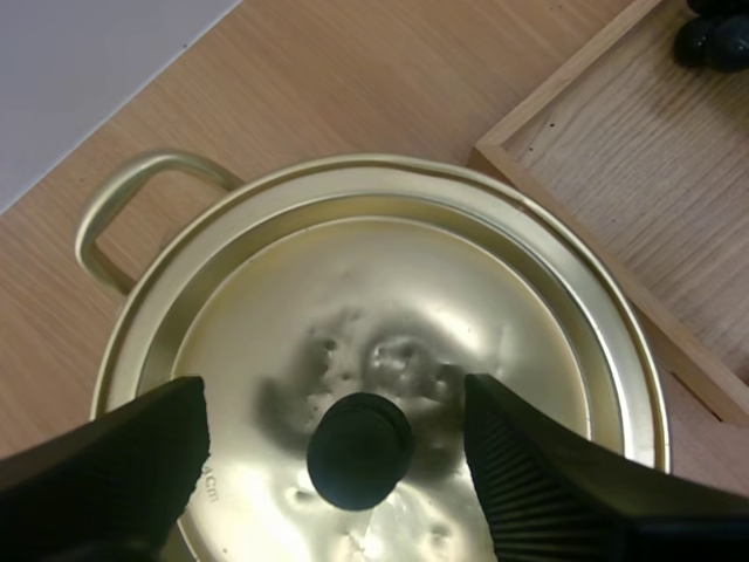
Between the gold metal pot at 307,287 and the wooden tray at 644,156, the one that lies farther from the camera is the wooden tray.
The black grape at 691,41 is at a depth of 192 mm.
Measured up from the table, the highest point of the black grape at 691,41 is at 33 mm.
